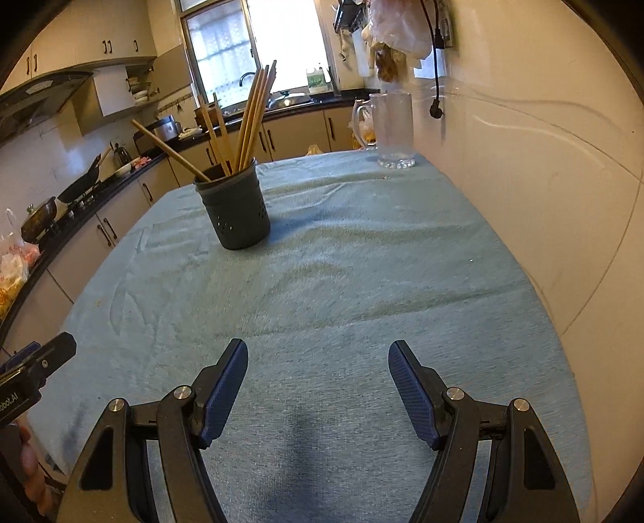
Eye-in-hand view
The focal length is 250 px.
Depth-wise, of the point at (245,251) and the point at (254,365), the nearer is the point at (254,365).
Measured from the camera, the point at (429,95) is 0.526 meters away.
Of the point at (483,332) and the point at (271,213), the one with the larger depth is the point at (271,213).
